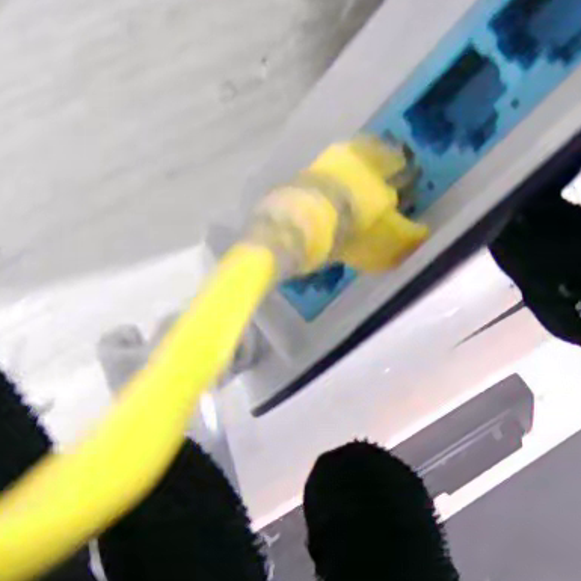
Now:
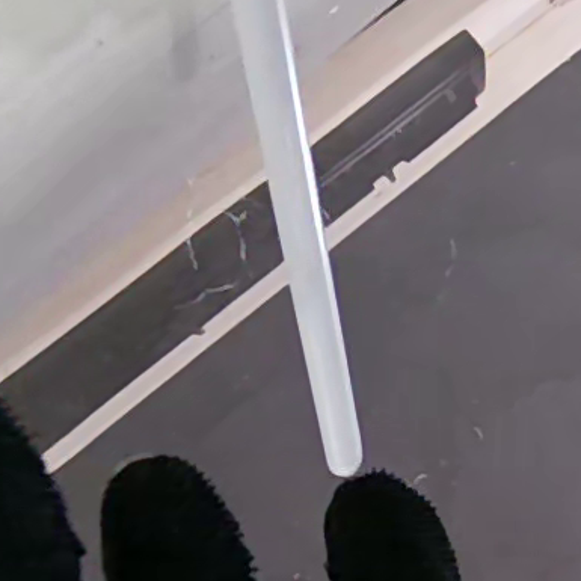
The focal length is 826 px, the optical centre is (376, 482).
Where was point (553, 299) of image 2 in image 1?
out of view
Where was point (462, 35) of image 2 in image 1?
[513, 377]
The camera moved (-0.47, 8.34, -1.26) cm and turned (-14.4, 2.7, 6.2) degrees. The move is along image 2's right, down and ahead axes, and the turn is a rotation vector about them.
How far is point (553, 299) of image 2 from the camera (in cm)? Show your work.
Match in image 1: out of view, so can't triangulate
Estimated depth ≈ 59.1 cm
